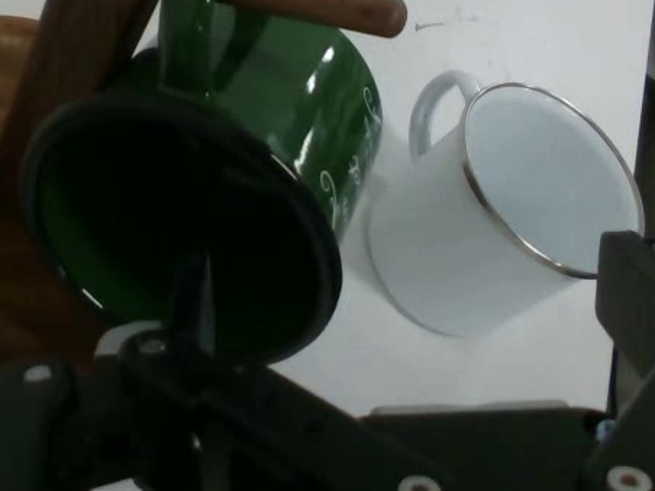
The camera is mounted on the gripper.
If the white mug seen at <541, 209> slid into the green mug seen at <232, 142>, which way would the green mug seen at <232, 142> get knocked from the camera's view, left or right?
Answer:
Left.
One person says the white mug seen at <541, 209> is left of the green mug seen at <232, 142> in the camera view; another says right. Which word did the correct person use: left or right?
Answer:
Right.
